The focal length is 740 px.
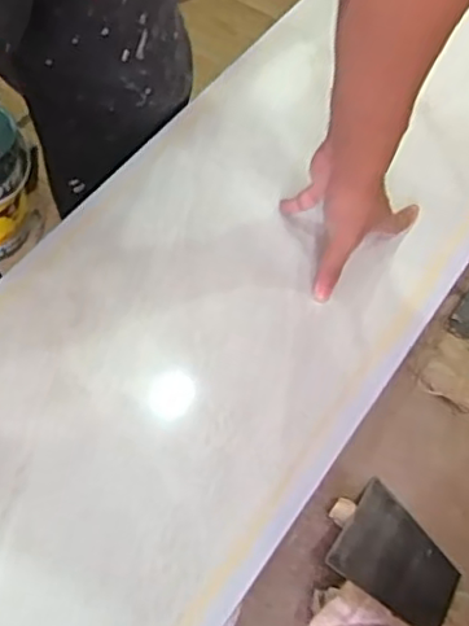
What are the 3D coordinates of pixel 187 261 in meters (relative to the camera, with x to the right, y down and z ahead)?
(-0.046, -0.046, 0.677)

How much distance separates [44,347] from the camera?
23.97 inches

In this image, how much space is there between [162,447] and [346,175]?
249 mm

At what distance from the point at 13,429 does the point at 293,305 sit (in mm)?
265

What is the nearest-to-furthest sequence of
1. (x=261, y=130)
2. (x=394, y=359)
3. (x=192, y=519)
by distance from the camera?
(x=192, y=519) → (x=394, y=359) → (x=261, y=130)

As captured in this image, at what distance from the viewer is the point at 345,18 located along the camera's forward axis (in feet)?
1.54

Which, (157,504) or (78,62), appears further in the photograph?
(78,62)

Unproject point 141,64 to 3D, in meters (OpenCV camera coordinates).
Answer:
(-0.089, -0.227, 0.691)

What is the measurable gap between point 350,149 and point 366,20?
0.11 meters

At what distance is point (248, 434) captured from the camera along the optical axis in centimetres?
58.0

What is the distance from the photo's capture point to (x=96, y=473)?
55.2 centimetres

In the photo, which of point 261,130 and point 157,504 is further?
point 261,130

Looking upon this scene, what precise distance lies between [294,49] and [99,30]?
11.25 inches

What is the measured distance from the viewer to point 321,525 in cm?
60.2

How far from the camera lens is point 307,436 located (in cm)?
58.5

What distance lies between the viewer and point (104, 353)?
612mm

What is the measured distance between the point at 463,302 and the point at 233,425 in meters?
0.28

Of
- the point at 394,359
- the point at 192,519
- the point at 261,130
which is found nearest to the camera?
the point at 192,519

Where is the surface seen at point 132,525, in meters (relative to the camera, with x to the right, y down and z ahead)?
(-0.077, 0.159, 0.532)

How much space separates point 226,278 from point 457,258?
0.21m

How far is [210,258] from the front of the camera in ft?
2.23

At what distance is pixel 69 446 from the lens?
22.10 inches
